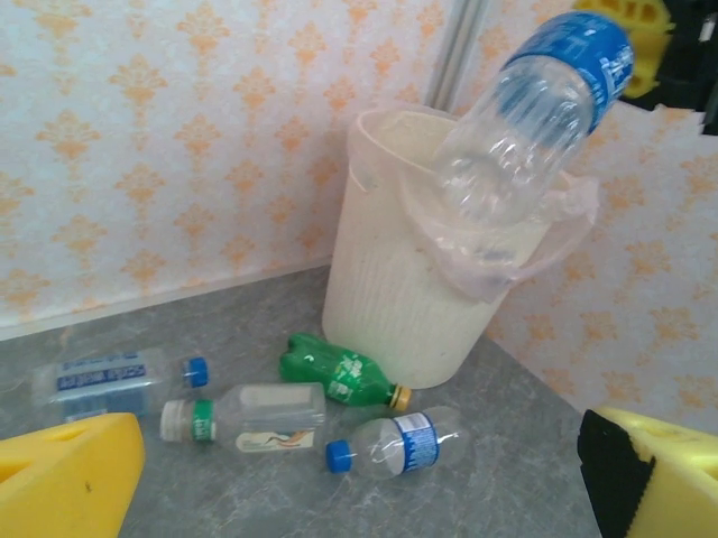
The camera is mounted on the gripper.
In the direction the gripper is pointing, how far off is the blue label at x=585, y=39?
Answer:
19.7 cm
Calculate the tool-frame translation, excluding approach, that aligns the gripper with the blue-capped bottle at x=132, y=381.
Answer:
Left 22.4 cm, then down 21.7 cm
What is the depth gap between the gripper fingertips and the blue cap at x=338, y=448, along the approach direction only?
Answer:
25.1 cm
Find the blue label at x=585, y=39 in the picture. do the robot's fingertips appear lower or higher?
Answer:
Lower
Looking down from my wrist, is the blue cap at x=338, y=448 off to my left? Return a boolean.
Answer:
True
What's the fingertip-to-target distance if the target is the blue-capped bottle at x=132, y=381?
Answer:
41.3 cm
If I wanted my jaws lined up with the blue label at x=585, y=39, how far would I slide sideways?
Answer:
Right 11.9 cm
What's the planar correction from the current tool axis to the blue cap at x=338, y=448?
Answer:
Left 2.1 cm, then down 28.4 cm
